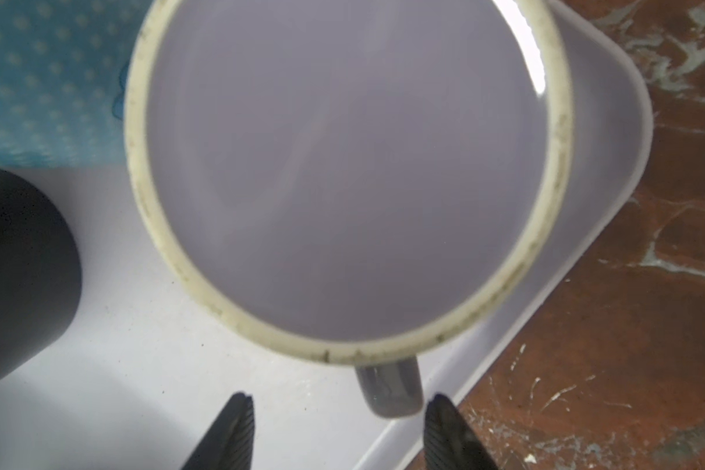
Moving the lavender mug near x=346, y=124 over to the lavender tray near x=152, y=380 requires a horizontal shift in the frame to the left.
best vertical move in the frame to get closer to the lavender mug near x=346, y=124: up
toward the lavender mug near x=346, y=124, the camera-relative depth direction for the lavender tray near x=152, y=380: closer
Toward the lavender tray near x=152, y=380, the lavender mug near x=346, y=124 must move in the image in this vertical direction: down.
